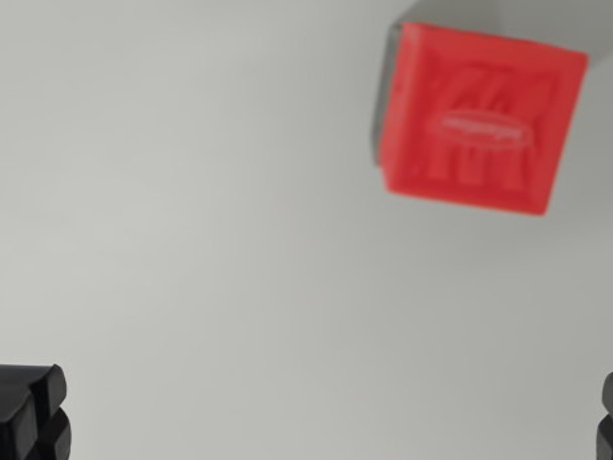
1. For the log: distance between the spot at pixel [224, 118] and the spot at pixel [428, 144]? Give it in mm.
136 millimetres
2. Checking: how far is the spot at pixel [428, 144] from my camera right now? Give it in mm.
215 millimetres
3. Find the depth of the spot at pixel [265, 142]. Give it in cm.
32.6 centimetres
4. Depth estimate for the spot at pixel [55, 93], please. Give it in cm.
32.4 centimetres
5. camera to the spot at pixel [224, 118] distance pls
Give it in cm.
32.3 centimetres
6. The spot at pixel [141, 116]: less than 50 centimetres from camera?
Yes
